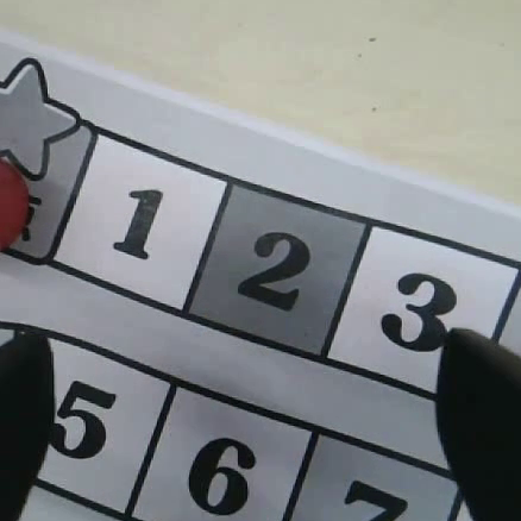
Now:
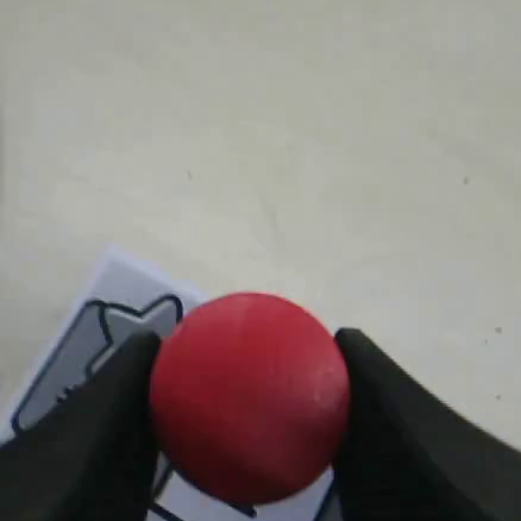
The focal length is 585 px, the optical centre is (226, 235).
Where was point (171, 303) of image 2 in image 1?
[31, 68]
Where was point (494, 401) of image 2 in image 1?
[367, 106]
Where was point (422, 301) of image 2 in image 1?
[290, 18]
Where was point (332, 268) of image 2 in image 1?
[193, 1]
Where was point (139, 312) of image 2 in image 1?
[2, 82]
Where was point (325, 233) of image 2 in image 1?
out of view
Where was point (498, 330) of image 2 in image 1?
[371, 33]
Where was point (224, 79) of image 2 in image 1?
out of view
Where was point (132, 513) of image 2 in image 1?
on the gripper
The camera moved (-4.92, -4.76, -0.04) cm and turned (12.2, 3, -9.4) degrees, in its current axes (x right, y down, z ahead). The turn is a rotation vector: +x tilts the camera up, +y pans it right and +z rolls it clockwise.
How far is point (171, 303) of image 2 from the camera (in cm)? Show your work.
Match in image 1: (31, 68)
Lens distortion: small
Without the rotation = (31, 68) rotated by (-12.2, -3, 9.4) degrees = (25, 164)
Shift in x = 25 - 171 = -146 px
Pixels from centre = 25 - 226 = -201 px
Depth = (focal length * move right - pixels from centre * move ahead) / shift = (585 * (-4.92) - (-201) * (-0.04)) / (-146) = (-2878.2 - 8.04) / (-146) = -2886.24 / (-146) = 19.8 cm
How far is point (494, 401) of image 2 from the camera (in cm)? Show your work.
Match in image 1: (367, 106)
Lens distortion: small
Without the rotation = (367, 106) rotated by (-12.2, -3, 9.4) degrees = (341, 254)
Shift in x = 341 - 494 = -153 px
Pixels from centre = 341 - 226 = 115 px
Depth = (focal length * move right - pixels from centre * move ahead) / shift = (585 * (-4.92) - 115 * (-0.04)) / (-153) = (-2878.2 - (-4.6)) / (-153) = -2873.6 / (-153) = 18.8 cm
